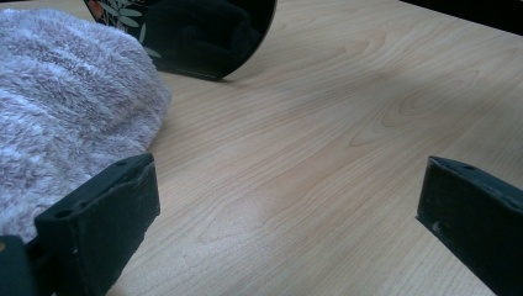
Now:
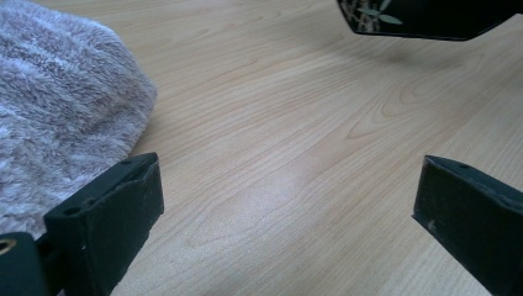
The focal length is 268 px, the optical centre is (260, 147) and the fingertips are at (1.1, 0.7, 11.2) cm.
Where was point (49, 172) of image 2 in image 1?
[73, 168]
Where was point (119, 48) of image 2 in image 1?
[141, 56]
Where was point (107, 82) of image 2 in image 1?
[129, 86]
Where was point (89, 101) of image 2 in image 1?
[112, 104]
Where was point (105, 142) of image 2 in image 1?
[123, 142]
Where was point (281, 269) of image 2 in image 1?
[288, 266]
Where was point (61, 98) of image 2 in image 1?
[87, 99]
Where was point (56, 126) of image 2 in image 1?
[80, 126]
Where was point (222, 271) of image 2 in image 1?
[232, 267]
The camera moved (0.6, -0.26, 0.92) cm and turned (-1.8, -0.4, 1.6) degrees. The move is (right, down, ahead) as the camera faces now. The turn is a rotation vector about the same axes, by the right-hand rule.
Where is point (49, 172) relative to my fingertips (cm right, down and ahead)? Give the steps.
In image 1: (73, 168)
Lens distortion: small
Corrected for the turn = (73, 168) rotated by (1.8, 0.4, -1.6) degrees = (77, 165)
Parallax in x = 77 - 49 = 28 px
Pixels from centre = 77 - 260 = -183 px
Depth = (focal length * move right - pixels from centre * move ahead) / parallax = (268 * 0.6 - (-183) * 0.92) / 28 = (160.8 - (-168.36)) / 28 = 329.16 / 28 = 11.8 cm
Right of the camera = (x - centre x) * depth / focal length = (49 - 260) * 11.8 / 268 = -9.3 cm
Down from the camera = (y - centre y) * depth / focal length = (172 - 147) * 11.8 / 268 = 1.1 cm
Offset = (right, down, depth) - fingertips = (-9.3, 1.1, 11.8) - (1.1, 0.7, 11.2) = (-10.4, 0.4, 0.6) cm
Is that point where the fingertips would close? no
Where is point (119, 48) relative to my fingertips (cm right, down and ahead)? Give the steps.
In image 1: (141, 56)
Lens distortion: small
Corrected for the turn = (141, 56) rotated by (1.8, 0.4, -1.6) degrees = (139, 50)
Parallax in x = 139 - 119 = 20 px
Pixels from centre = 139 - 260 = -121 px
Depth = (focal length * move right - pixels from centre * move ahead) / parallax = (268 * 0.6 - (-121) * 0.92) / 20 = (160.8 - (-111.32)) / 20 = 272.12 / 20 = 13.6 cm
Right of the camera = (x - centre x) * depth / focal length = (119 - 260) * 13.6 / 268 = -7.2 cm
Down from the camera = (y - centre y) * depth / focal length = (48 - 147) * 13.6 / 268 = -5.0 cm
Offset = (right, down, depth) - fingertips = (-7.2, -5.0, 13.6) - (1.1, 0.7, 11.2) = (-8.3, -5.7, 2.4) cm
Is that point where the fingertips would close? no
